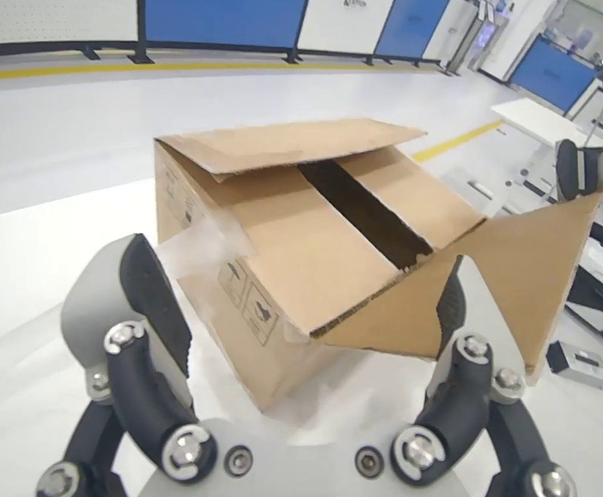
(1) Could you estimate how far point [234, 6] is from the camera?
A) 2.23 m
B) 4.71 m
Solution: A
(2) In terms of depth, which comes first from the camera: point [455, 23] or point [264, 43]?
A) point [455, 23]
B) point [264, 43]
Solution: B
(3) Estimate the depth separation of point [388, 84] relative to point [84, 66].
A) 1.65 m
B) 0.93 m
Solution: A
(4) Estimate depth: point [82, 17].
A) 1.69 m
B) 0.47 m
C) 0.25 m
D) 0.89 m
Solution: A
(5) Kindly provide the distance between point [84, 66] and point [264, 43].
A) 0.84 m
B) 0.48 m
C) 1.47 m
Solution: C
